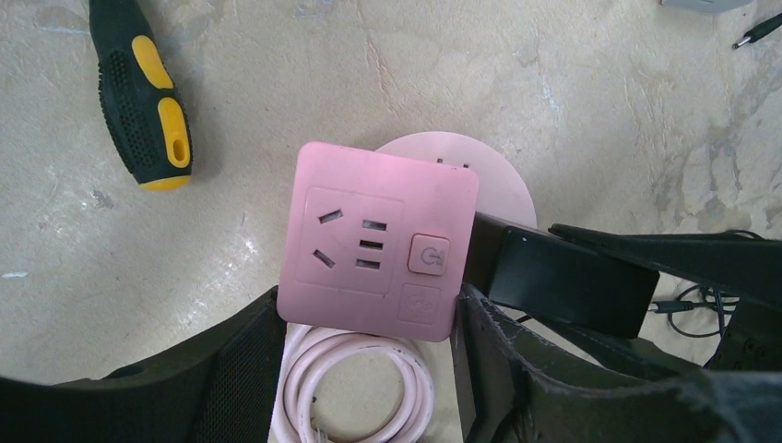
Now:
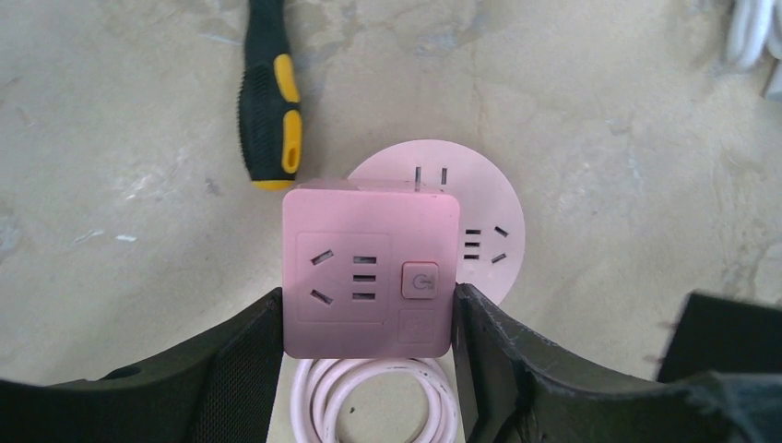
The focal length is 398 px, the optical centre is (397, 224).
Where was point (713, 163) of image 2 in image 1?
[625, 80]
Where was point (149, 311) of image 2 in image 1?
[66, 347]
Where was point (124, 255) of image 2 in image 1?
[17, 294]
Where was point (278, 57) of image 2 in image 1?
[135, 40]
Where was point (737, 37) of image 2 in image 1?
out of view
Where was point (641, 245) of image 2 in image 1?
[570, 174]
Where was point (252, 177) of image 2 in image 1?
[138, 180]
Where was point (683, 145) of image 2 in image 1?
[594, 66]
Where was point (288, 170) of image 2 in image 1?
[178, 165]
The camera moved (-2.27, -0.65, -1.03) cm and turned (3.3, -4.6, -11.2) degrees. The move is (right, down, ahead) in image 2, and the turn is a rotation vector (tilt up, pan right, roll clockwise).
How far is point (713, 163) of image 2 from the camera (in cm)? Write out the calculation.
In image 1: (625, 80)
Lens distortion: small
With the camera's turn undone = (625, 80) rotated by (-3.3, 4.6, 11.2) degrees = (688, 150)
Parallax in x = 688 - 713 = -25 px
Pixels from centre = 688 - 397 = 291 px
Depth = (focal length · move right - pixels from centre · move ahead) / parallax = (398 · (-2.27) - 291 · (-1.03)) / (-25) = (-903.46 - (-299.73)) / (-25) = -603.73 / (-25) = 24.1 cm
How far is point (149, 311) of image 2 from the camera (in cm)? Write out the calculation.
In image 1: (66, 347)
Lens distortion: small
With the camera's turn undone = (66, 347) rotated by (-3.3, 4.6, 11.2) degrees = (94, 303)
Parallax in x = 94 - 149 = -55 px
Pixels from centre = 94 - 397 = -303 px
Depth = (focal length · move right - pixels from centre · move ahead) / parallax = (398 · (-2.27) - (-303) · (-1.03)) / (-55) = (-903.46 - 312.09) / (-55) = -1215.55 / (-55) = 22.1 cm
